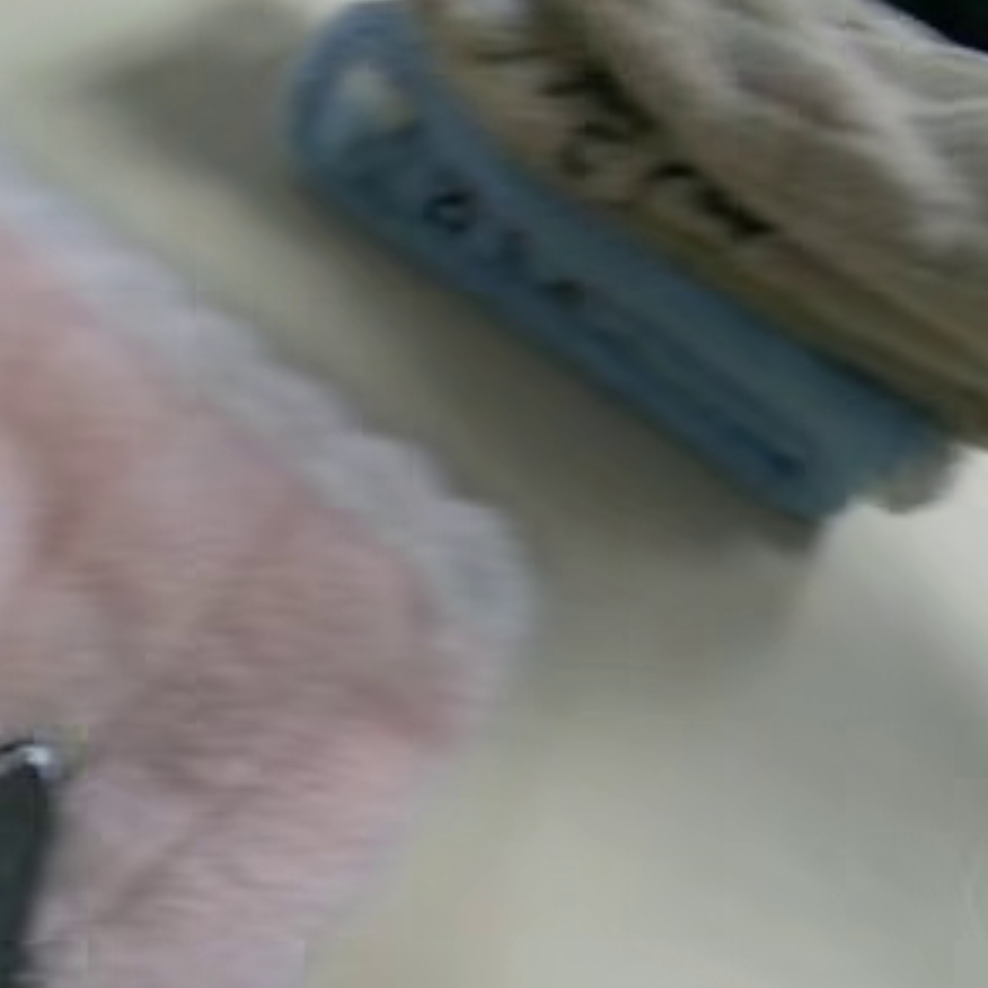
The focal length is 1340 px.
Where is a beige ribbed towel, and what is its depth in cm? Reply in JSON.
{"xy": [911, 197], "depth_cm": 22.9}
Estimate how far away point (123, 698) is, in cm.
11.0
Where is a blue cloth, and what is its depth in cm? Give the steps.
Pixel: (776, 414)
Endpoints: (306, 58), (867, 493)
Span in pixels = sqrt((867 - 306)^2 + (493 - 58)^2) = 710 px
Physical span ≈ 14.8 cm
Distance from the camera = focal length * physical span / span in pixels = 1340 * 14.8 / 710 = 27.9 cm
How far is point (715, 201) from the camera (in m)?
0.25
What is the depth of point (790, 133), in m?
0.23
